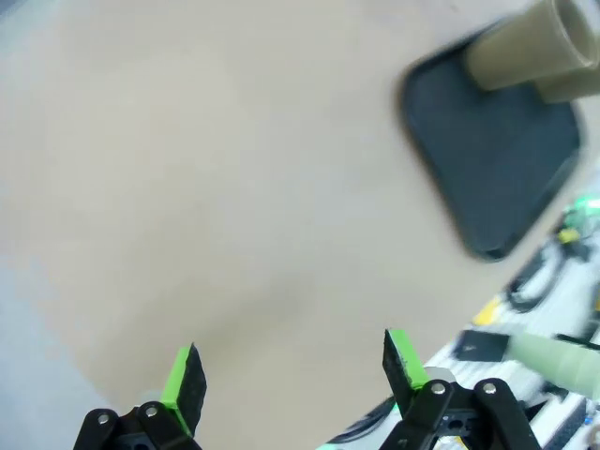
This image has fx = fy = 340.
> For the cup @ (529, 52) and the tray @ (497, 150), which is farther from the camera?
the tray
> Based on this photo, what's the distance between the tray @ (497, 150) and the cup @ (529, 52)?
14.6 centimeters
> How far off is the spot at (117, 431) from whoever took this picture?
7.9 centimeters
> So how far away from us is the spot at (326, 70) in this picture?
32.1 centimeters
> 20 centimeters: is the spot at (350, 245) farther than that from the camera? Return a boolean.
true
